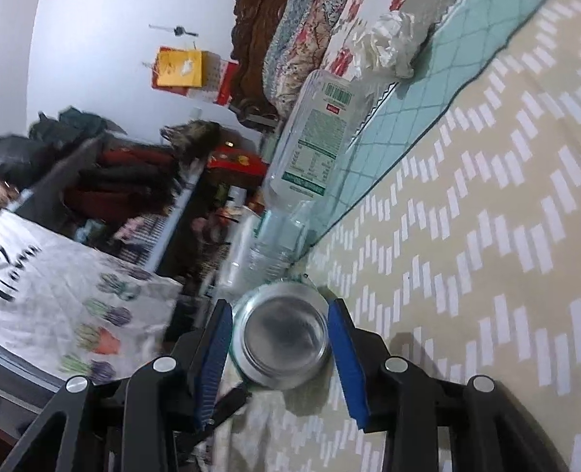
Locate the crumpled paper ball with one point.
[391, 43]
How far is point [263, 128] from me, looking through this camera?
Roughly 220.9 cm
